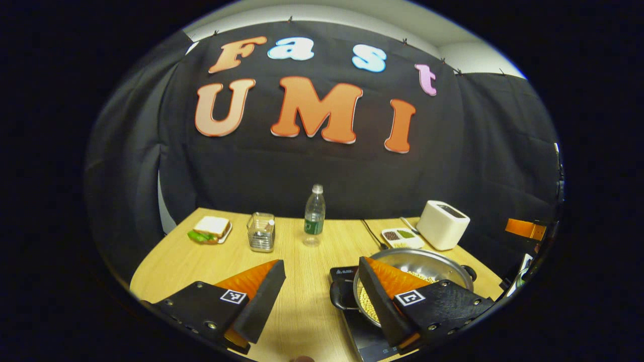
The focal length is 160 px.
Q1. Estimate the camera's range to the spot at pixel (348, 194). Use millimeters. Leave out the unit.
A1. 772

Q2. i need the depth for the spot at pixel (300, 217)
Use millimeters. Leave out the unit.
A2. 788

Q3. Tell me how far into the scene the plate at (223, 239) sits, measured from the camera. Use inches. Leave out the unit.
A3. 17.0

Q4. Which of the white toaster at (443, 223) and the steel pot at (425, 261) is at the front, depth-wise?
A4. steel pot

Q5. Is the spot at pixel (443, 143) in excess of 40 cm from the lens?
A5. Yes

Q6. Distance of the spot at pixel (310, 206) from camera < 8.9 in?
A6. No

